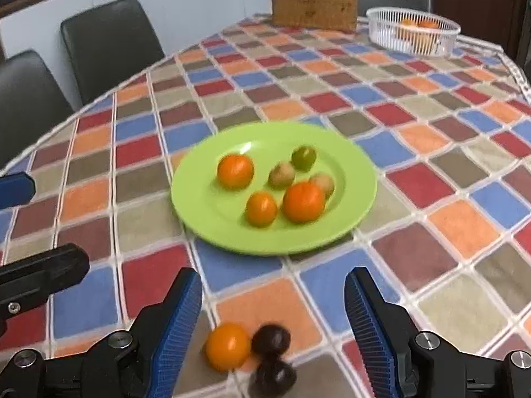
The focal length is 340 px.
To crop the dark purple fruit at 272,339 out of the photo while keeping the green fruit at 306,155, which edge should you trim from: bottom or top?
bottom
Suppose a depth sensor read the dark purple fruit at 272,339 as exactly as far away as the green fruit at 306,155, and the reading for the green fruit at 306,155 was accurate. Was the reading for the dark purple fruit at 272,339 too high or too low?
too high
